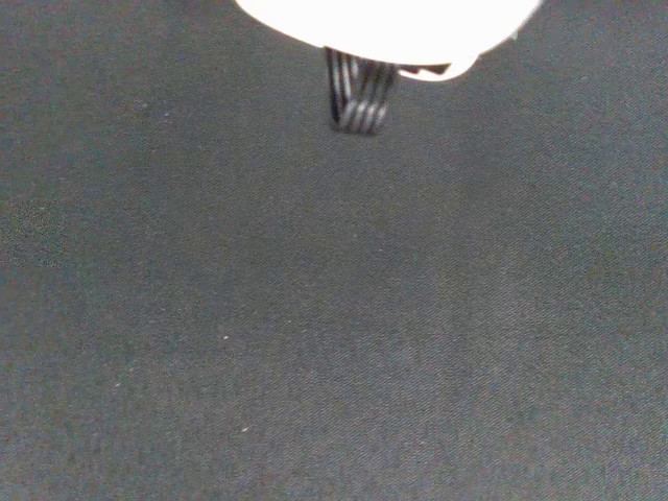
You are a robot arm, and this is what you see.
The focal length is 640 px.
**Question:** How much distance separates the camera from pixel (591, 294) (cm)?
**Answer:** About 21.4 cm from the camera.

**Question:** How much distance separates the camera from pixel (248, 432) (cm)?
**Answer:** About 21.0 cm from the camera.

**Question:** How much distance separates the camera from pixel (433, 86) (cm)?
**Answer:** About 21.6 cm from the camera.

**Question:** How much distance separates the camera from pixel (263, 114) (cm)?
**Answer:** About 21.4 cm from the camera.

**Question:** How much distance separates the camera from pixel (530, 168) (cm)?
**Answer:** About 21.5 cm from the camera.

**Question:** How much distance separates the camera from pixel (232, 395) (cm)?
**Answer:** About 21.0 cm from the camera.

